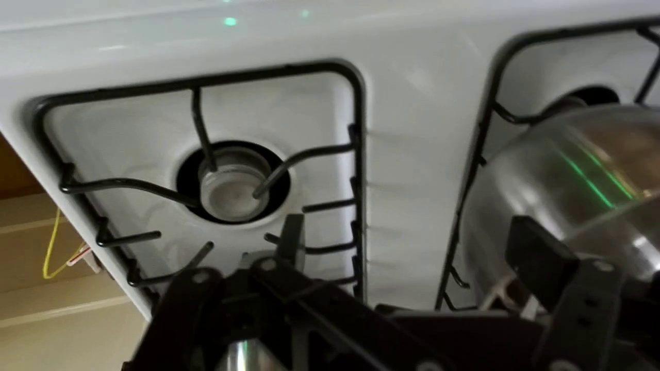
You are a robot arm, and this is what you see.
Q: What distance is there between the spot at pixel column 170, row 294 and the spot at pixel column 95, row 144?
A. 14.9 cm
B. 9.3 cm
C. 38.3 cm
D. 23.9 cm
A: D. 23.9 cm
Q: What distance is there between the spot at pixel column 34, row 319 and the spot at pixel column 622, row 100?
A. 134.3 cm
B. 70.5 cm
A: A. 134.3 cm
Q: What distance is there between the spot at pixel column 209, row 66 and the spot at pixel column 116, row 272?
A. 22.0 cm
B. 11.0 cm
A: A. 22.0 cm
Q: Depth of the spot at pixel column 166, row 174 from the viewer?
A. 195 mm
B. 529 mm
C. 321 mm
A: C. 321 mm
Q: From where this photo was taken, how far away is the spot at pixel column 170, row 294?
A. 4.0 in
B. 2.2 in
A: A. 4.0 in
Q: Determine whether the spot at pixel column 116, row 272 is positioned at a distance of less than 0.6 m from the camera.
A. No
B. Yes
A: B. Yes
